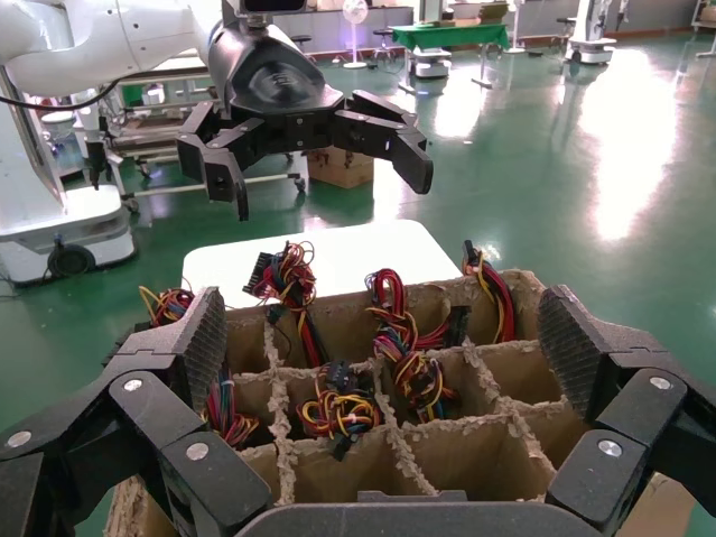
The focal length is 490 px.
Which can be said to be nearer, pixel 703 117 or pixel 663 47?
pixel 703 117

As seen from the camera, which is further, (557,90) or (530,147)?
(557,90)

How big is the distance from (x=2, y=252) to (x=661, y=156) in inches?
161.00

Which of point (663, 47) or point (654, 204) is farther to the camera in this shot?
point (663, 47)

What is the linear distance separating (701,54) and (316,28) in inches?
201.03

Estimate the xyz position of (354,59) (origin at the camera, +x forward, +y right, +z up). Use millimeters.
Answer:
(6529, -49, 2776)

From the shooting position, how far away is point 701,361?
180.6 centimetres

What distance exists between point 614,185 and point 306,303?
3193 millimetres

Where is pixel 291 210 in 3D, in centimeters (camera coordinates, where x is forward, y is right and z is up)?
(290.7, -39.5, 34.6)

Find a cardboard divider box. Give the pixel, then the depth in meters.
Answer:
(334, 408), 0.380 meters

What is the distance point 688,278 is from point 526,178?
123.5 cm

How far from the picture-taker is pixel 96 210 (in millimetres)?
2236

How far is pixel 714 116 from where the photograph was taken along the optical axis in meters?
4.360

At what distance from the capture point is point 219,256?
1091mm

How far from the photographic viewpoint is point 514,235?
2607mm

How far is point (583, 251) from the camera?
2.468 meters

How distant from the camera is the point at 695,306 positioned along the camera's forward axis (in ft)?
6.847

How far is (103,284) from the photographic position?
2.273 meters
